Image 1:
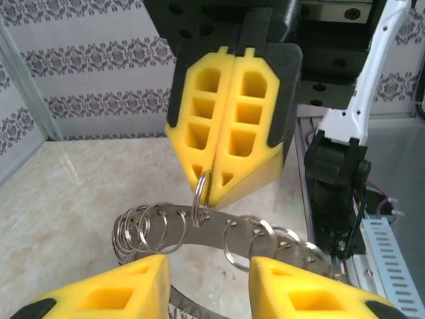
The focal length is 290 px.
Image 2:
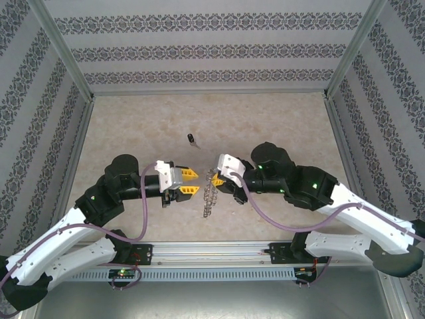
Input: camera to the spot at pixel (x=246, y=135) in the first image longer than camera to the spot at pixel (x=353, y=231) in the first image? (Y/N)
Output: N.
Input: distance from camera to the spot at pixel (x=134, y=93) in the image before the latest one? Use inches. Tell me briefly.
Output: Around 31.5 in.
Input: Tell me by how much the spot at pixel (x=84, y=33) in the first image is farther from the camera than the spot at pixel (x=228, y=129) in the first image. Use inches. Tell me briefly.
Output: I'd say 23.6 in.
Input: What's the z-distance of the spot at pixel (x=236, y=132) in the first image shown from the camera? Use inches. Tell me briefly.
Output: Approximately 4.7 in.
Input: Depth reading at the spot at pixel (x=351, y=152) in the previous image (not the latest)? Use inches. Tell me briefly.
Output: About 16.0 in.
